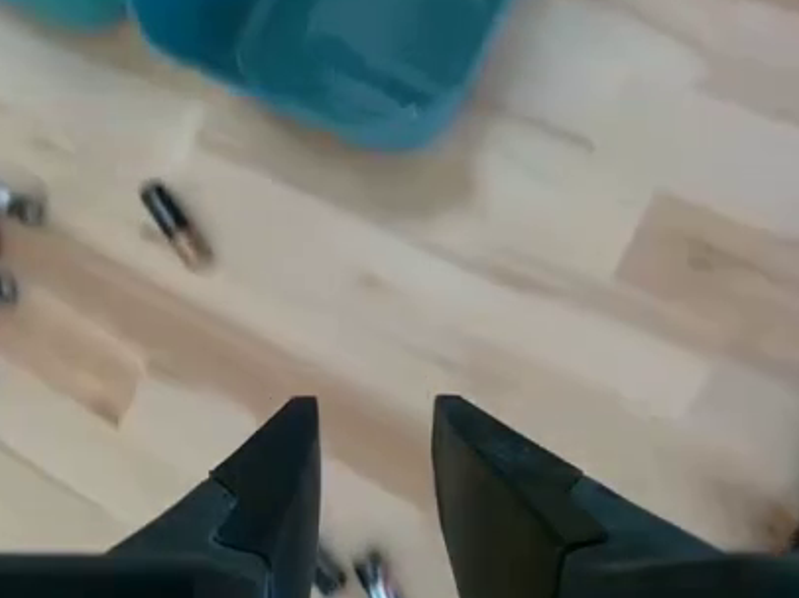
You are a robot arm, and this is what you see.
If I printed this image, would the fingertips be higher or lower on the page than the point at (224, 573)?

higher

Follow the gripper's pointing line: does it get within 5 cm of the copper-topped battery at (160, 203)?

no

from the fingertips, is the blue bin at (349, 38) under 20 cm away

no

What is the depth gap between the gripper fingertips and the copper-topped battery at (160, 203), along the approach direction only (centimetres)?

23.0

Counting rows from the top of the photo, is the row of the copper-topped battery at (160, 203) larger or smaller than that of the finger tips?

smaller

